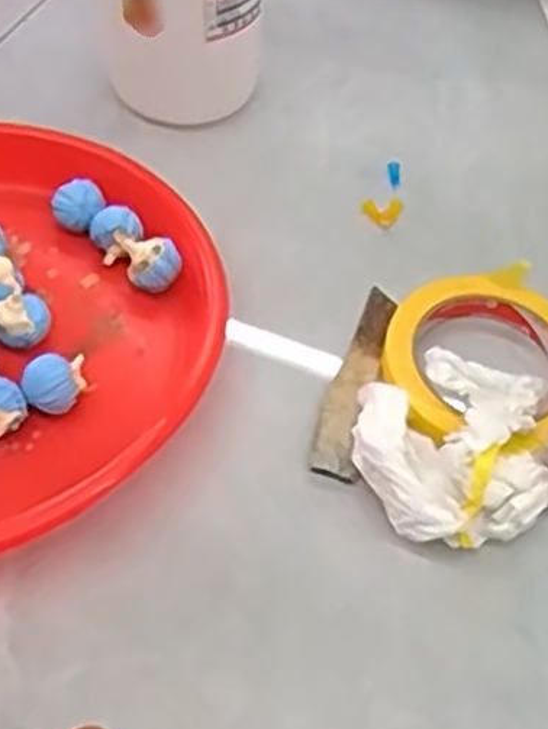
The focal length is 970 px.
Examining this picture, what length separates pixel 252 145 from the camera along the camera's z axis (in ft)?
1.931

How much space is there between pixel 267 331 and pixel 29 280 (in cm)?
12.6

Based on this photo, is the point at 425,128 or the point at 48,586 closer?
the point at 48,586

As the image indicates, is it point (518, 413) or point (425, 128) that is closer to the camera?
point (518, 413)

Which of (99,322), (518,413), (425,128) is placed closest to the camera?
(518,413)

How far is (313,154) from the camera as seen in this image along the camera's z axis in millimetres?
590

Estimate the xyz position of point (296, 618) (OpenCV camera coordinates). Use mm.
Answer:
(10, 104, 418)

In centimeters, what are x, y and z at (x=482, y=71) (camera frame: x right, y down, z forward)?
(14.3, -20.1, 64.9)

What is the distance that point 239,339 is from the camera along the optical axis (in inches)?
19.08

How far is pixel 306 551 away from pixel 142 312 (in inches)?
6.04

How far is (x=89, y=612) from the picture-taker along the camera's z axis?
1.370 feet

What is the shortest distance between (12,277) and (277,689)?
22.9 cm

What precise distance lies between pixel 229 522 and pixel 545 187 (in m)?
0.293

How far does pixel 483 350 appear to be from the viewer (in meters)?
0.510

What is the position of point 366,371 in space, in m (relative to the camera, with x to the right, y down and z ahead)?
(0.046, 0.003, 0.490)

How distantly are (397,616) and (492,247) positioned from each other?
0.228 m

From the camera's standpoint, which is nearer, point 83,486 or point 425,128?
point 83,486

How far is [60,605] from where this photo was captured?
41.8 centimetres

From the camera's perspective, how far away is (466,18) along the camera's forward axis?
686 millimetres

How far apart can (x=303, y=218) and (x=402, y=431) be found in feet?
0.538

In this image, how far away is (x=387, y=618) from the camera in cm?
41.8

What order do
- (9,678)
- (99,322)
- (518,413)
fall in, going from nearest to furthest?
(9,678) → (518,413) → (99,322)

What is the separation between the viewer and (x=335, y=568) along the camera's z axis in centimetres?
43.1
